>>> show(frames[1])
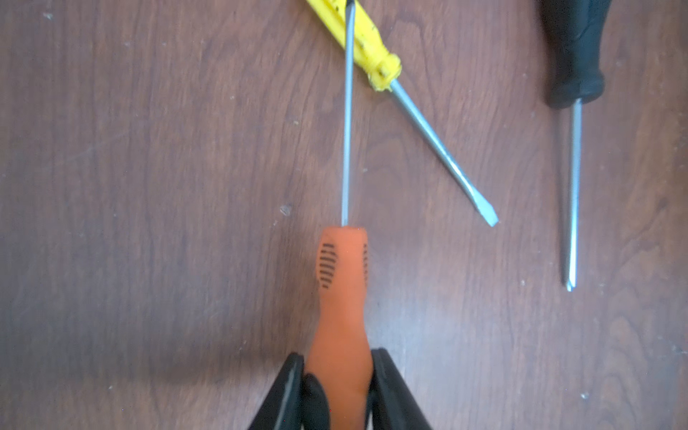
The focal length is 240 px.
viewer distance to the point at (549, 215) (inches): 6
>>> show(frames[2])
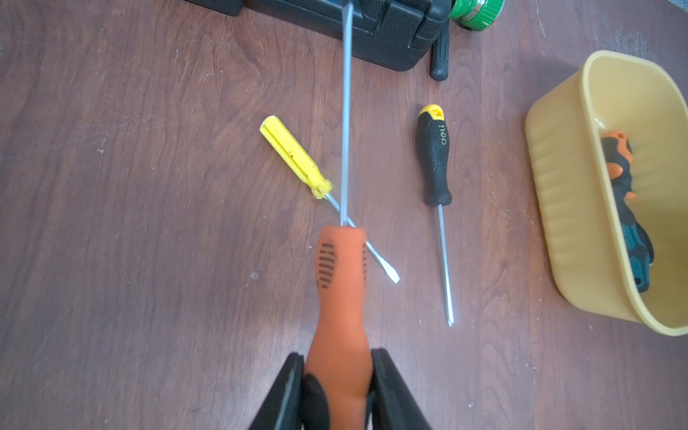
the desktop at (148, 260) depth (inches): 6
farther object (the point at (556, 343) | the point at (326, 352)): point at (556, 343)
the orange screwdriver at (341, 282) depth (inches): 3
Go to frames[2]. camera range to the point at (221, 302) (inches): 7
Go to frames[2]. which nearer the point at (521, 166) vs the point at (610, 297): point at (610, 297)
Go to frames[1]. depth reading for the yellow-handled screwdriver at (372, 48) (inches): 4
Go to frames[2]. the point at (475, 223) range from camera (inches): 10
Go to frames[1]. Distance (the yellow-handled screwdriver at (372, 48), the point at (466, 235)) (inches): 4
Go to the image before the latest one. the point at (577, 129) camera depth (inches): 6
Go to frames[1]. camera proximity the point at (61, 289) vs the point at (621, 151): point at (61, 289)
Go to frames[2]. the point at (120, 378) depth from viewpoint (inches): 6
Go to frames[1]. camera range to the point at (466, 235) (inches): 5
